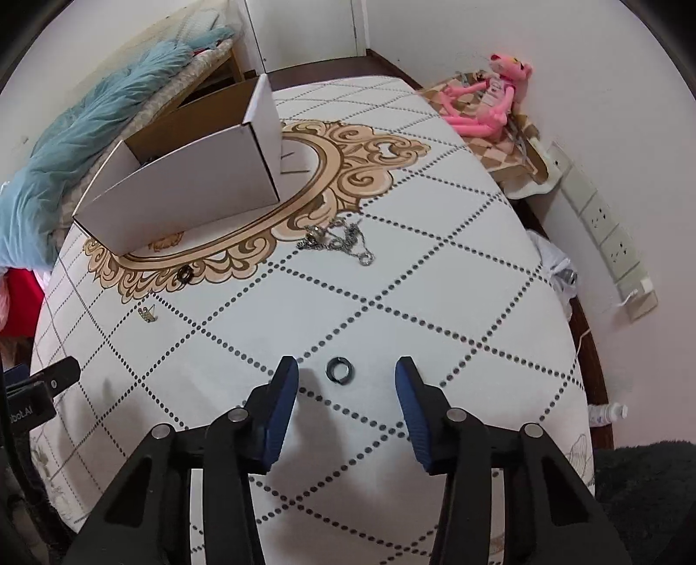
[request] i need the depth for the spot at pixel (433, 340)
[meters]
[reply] From the viewpoint of this photo, the spot at pixel (433, 340) is 0.134 m away.
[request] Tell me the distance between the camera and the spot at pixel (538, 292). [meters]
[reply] From the viewpoint of this photo, the spot at pixel (538, 292) is 0.137 m away.
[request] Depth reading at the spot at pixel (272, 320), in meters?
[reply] Relative to the camera, the spot at pixel (272, 320) sits at a depth of 0.148 m.
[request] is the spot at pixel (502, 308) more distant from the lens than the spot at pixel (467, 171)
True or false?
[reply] false
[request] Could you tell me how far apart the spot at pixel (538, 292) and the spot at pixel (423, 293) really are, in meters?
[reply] Between the spot at pixel (538, 292) and the spot at pixel (423, 293), the distance is 0.078 m.
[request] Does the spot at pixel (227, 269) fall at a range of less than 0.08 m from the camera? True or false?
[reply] false
